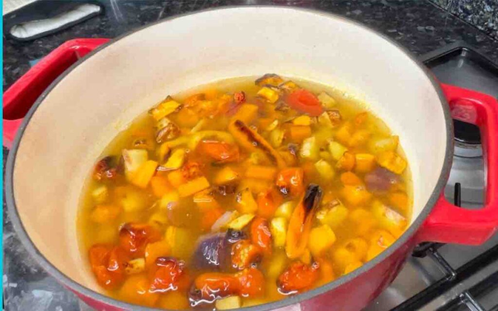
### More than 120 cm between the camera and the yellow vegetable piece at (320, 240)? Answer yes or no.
no

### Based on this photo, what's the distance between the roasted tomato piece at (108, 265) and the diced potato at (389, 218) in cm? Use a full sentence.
The Euclidean distance from the roasted tomato piece at (108, 265) to the diced potato at (389, 218) measures 18 cm.

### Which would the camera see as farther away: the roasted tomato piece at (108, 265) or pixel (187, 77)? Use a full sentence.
Between the roasted tomato piece at (108, 265) and pixel (187, 77), the more distant from the lens is pixel (187, 77).

